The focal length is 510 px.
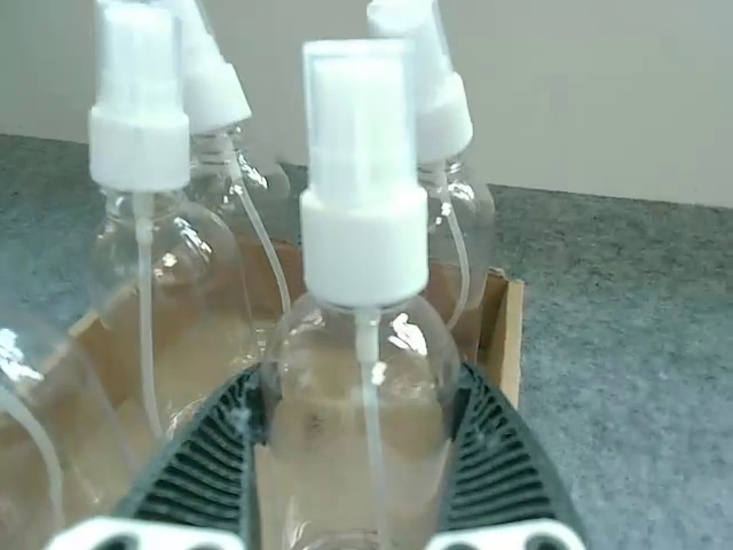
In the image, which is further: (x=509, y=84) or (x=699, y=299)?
(x=509, y=84)

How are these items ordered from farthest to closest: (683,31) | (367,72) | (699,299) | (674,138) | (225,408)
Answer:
(674,138) > (683,31) > (699,299) > (225,408) > (367,72)

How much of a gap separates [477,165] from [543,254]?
9.6 centimetres

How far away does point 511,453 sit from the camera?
9.2 centimetres

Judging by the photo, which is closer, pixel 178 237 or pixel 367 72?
pixel 367 72

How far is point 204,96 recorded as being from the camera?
0.155 metres

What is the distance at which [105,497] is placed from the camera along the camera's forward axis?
0.173 m

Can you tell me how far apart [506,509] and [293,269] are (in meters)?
0.164

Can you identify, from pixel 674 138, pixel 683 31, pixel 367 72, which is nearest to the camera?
pixel 367 72

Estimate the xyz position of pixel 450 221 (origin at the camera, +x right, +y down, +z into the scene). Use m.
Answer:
(0.022, -0.017, 0.161)

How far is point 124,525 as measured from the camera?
7.1 cm

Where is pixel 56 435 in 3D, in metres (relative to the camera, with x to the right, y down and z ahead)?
(-0.110, 0.055, 0.176)

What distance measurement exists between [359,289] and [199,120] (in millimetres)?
98

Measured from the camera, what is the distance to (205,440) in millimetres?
93

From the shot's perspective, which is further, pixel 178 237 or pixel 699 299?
pixel 699 299

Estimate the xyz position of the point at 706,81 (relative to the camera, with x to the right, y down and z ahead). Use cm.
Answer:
(18.7, -11.1, 29.6)

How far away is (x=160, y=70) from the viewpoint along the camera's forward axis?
0.117m

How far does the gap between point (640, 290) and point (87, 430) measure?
25.6 centimetres

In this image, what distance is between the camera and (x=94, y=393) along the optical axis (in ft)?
0.624

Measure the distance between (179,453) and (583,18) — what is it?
0.308m

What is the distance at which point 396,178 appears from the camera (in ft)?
0.274

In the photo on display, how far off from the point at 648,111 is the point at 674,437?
0.206 meters

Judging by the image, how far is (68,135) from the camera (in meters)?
0.425
